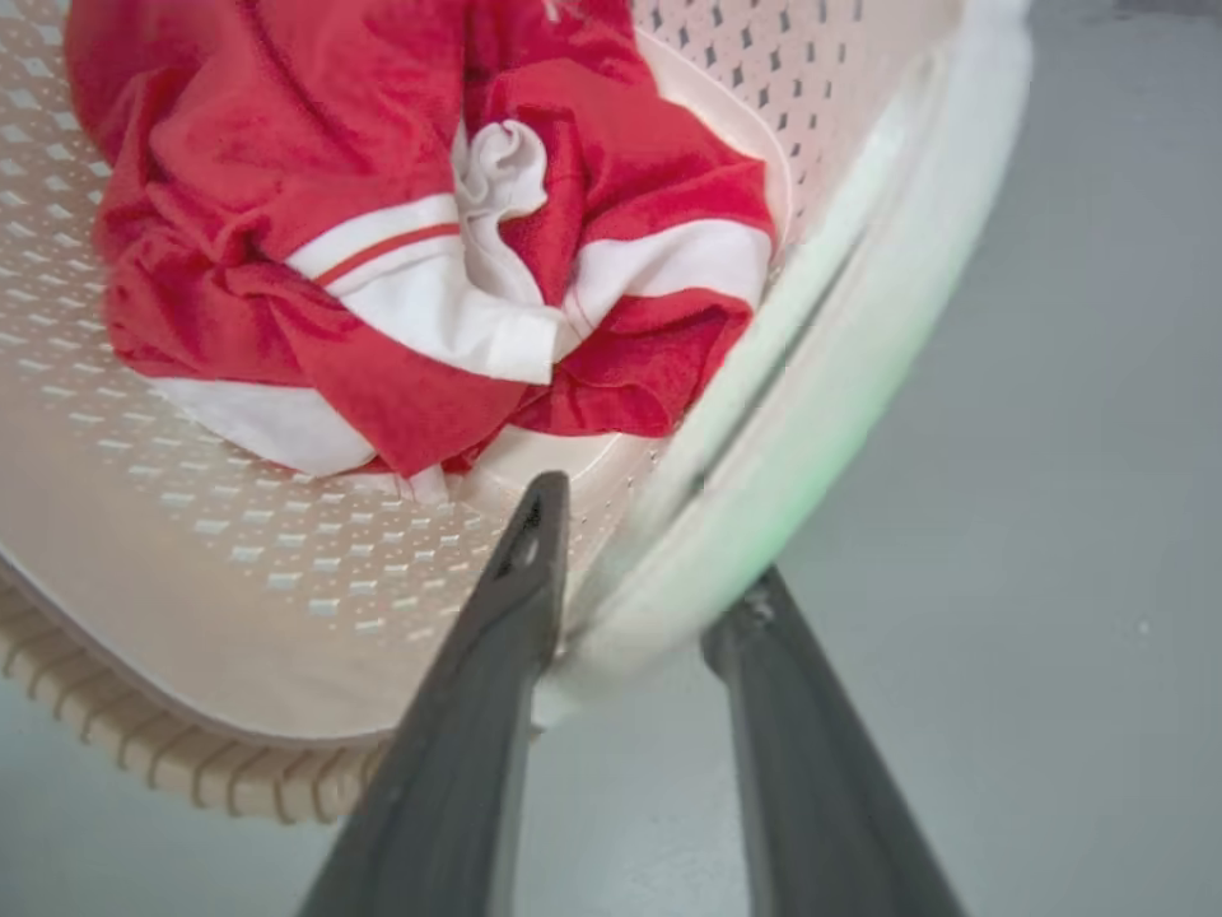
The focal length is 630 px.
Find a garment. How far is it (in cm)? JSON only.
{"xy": [433, 237], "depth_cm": 20.7}
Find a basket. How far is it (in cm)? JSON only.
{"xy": [218, 552], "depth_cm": 16.9}
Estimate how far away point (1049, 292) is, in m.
0.24
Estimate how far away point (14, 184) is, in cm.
22.7
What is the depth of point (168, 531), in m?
0.17
